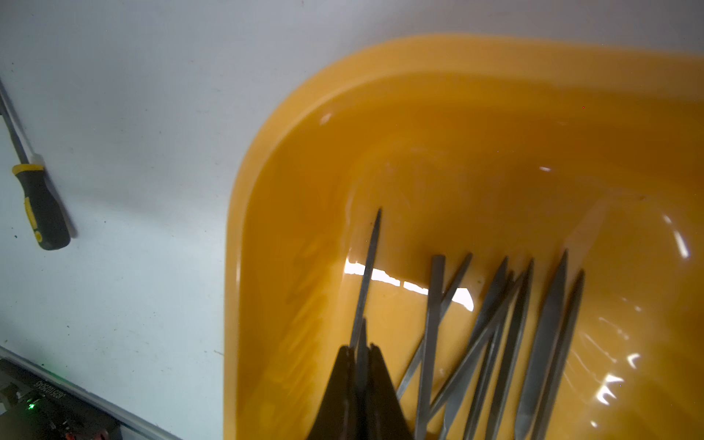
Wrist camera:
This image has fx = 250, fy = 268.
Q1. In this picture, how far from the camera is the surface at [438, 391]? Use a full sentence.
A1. From where the picture was taken, the surface at [438, 391] is about 13.4 cm away.

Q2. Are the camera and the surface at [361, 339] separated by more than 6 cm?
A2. yes

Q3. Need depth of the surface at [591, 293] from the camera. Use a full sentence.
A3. The z-distance from the camera to the surface at [591, 293] is 10.3 cm.

